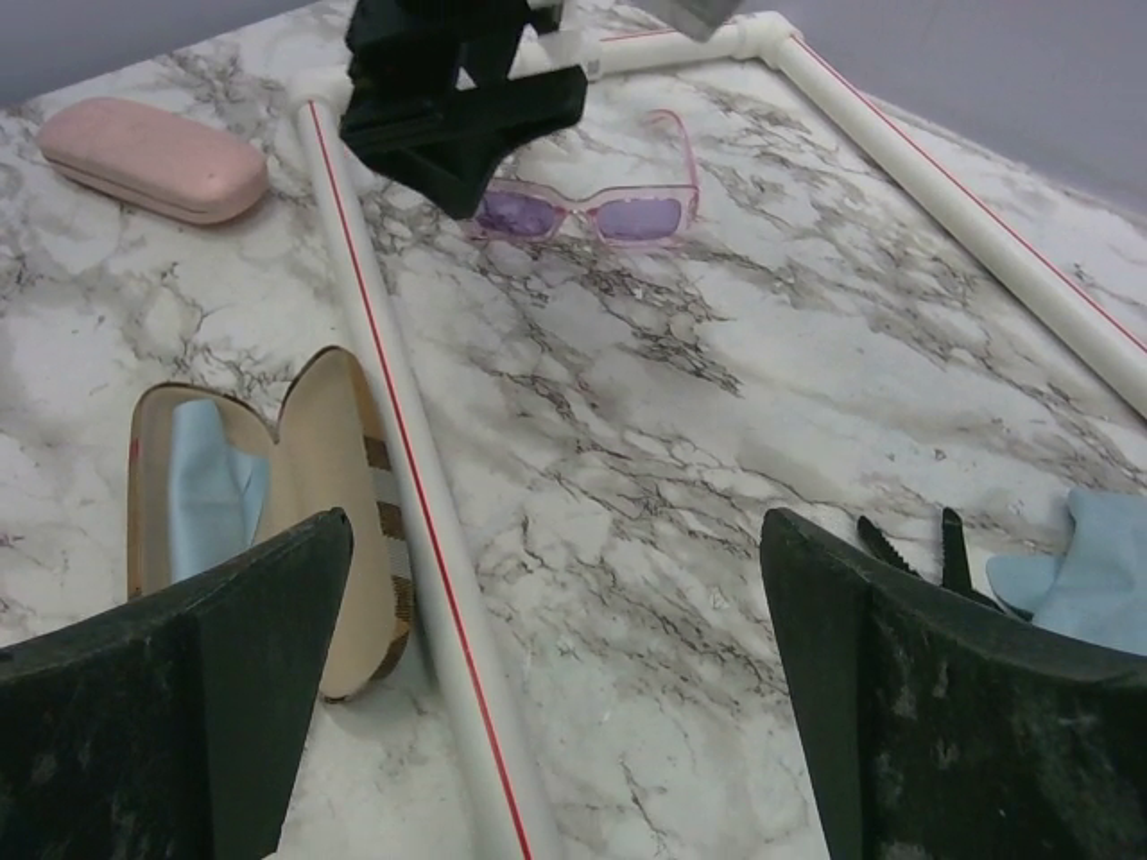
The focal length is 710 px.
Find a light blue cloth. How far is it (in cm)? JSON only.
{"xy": [217, 482], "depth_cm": 30.1}
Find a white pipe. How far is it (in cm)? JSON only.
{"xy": [515, 825], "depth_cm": 22.3}
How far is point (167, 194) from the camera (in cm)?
41.7
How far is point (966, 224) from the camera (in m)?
0.442
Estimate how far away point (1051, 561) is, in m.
0.316
